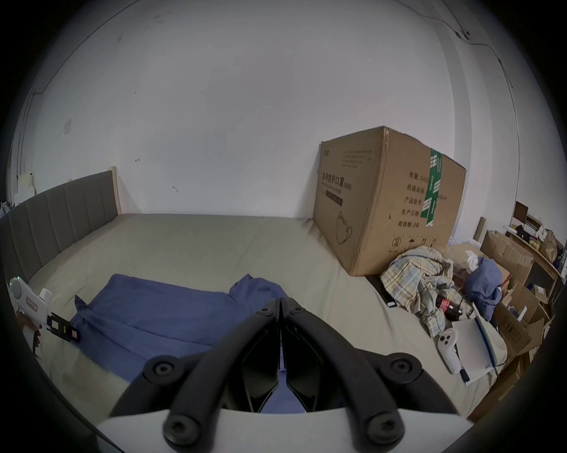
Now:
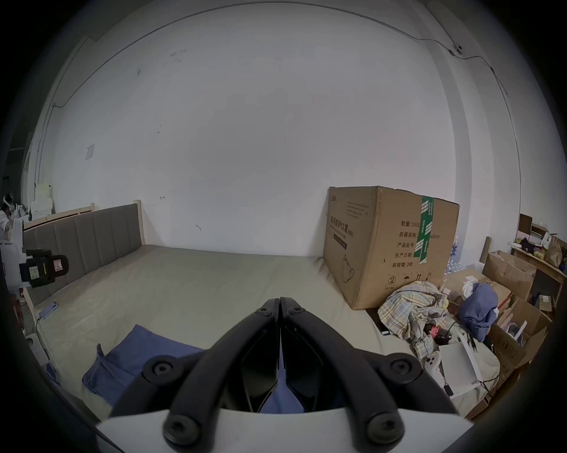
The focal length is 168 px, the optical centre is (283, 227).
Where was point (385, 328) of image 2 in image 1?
[391, 299]
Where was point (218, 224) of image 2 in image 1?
[197, 183]
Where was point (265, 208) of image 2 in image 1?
[249, 163]
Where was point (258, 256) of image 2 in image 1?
[241, 217]
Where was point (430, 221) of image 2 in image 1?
[438, 178]
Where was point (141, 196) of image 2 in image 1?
[116, 162]
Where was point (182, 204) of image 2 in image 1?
[158, 165]
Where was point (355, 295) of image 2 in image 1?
[354, 258]
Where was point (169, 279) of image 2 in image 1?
[140, 245]
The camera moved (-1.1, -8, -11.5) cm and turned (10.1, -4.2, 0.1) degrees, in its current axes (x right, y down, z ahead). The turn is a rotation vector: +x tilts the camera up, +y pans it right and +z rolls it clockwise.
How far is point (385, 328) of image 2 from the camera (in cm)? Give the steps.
In image 1: (391, 299)
Lens distortion: too large to triangulate
Depth ~ 46.1 cm
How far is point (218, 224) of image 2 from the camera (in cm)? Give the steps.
In image 1: (197, 183)
Lens distortion: too large to triangulate
Depth ~ 113.5 cm
